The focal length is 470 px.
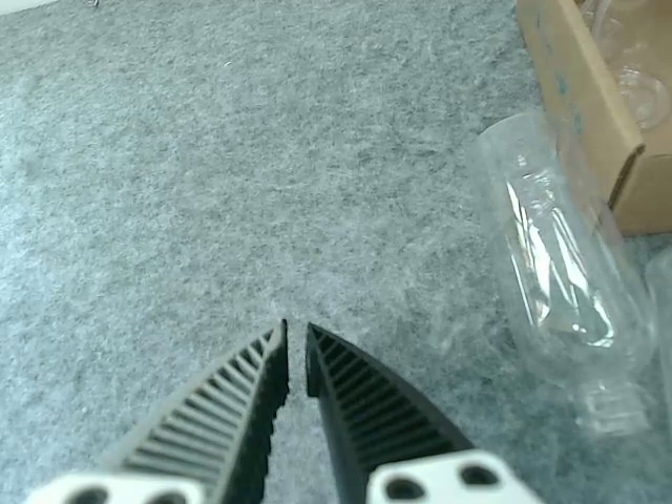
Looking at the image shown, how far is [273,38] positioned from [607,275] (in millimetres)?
257

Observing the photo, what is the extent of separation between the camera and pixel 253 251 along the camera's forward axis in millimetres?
228

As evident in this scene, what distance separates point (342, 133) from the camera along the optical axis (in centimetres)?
25.5

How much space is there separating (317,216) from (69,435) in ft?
0.471

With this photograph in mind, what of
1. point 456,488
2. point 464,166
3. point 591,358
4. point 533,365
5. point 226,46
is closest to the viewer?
point 456,488

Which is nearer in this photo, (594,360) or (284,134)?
(594,360)

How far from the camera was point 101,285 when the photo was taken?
0.240 meters

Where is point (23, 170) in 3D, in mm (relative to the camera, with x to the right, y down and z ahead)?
(-201, -53, 306)

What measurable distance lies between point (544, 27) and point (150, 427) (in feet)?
0.744

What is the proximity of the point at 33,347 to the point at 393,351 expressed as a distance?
17.5 cm

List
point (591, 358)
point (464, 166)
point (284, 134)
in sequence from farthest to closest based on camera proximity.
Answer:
point (284, 134) → point (464, 166) → point (591, 358)

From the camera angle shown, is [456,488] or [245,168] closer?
[456,488]

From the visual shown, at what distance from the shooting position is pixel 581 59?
0.176m

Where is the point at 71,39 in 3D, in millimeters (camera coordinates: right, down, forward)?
(-211, -172, 380)

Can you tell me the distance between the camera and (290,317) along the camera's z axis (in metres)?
0.205

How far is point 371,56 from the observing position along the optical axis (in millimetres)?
282

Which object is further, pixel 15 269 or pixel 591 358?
pixel 15 269

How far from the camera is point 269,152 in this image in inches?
10.27

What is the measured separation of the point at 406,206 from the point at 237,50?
0.584 ft

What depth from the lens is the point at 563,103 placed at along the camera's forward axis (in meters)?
0.202

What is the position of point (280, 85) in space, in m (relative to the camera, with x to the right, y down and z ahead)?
(-0.033, -0.102, 0.288)

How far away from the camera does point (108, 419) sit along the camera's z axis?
20.1 cm

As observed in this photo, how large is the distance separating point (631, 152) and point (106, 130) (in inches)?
11.47
